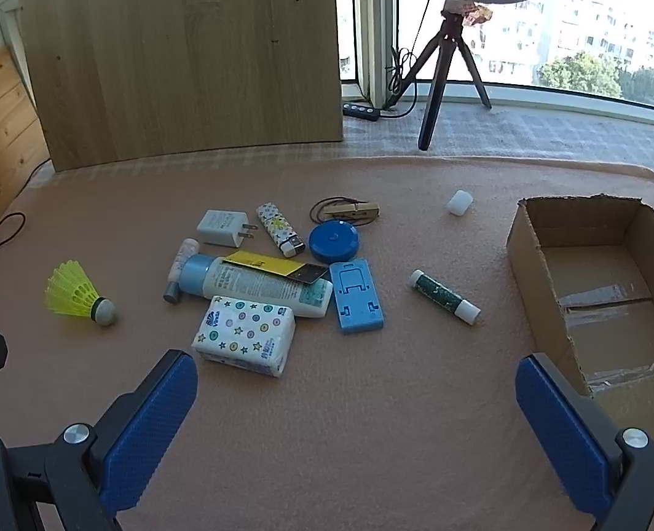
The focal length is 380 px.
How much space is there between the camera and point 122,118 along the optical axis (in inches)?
20.15

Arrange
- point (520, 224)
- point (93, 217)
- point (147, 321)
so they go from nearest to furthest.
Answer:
point (520, 224), point (147, 321), point (93, 217)

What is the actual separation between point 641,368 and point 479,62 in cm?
55.9

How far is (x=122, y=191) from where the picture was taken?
0.501 meters

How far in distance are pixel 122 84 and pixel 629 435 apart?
2.132ft

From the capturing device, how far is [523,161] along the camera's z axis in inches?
17.85

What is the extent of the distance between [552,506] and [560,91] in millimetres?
694

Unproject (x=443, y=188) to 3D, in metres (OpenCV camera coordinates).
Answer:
(0.138, -0.091, 0.430)

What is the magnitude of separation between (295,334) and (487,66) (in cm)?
57.2

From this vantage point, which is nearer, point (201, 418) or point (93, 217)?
point (201, 418)

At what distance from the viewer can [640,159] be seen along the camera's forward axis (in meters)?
0.456

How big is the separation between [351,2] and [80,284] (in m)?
0.544

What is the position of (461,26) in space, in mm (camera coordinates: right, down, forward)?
(178, -323, 416)

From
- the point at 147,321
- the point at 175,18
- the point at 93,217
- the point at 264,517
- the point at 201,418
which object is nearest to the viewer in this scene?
the point at 264,517

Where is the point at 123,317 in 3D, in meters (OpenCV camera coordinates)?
(-0.211, 0.056, 0.350)

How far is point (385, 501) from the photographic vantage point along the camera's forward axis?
0.226 meters

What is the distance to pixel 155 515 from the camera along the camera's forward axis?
22.3cm

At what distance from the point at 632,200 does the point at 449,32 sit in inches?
12.77

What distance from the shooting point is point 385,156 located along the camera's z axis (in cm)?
48.0

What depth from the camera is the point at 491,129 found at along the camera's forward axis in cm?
52.2

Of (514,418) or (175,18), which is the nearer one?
(514,418)

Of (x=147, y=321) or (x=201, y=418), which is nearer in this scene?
(x=201, y=418)

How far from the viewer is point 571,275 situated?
1.055 feet
